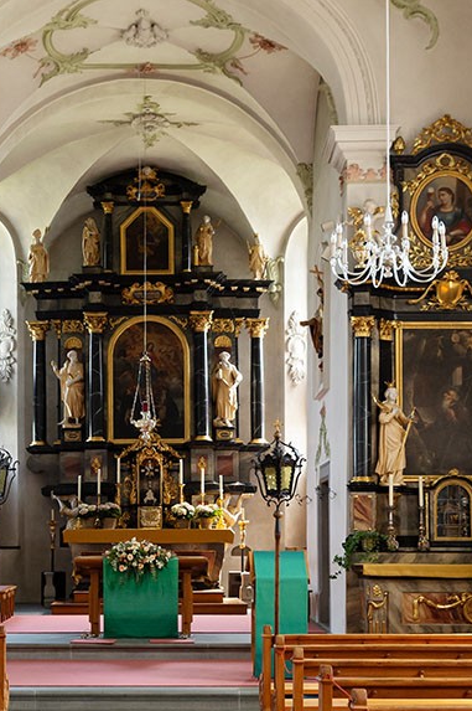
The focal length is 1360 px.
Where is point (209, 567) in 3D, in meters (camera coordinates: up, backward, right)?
(-3.18, -20.38, -0.39)

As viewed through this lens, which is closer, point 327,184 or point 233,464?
point 327,184

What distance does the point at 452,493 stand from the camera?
15.7 metres

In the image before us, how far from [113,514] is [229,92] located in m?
7.12

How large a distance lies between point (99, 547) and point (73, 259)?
22.0 feet

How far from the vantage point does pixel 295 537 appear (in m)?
25.9

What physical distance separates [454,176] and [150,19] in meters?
5.37

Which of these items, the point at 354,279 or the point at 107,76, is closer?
the point at 354,279

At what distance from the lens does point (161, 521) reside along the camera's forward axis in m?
24.0

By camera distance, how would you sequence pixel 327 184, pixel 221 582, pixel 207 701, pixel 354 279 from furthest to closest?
1. pixel 221 582
2. pixel 327 184
3. pixel 354 279
4. pixel 207 701

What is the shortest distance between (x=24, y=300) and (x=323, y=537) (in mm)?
10444

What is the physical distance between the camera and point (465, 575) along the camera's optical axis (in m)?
14.9

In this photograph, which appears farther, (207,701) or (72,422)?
(72,422)

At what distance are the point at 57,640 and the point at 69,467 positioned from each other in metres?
9.87

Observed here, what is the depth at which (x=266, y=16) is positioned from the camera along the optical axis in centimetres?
1701

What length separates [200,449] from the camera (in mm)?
25158

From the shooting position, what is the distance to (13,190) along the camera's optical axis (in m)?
25.7

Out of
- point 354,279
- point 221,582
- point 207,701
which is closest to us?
point 207,701

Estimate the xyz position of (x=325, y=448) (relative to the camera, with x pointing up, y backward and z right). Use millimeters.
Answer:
(-1269, -18626, 1210)

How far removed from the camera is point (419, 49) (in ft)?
53.0

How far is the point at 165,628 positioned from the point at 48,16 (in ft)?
25.3

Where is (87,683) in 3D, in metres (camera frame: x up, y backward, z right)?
(-2.97, -12.22, -1.35)

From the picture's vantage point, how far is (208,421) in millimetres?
25296
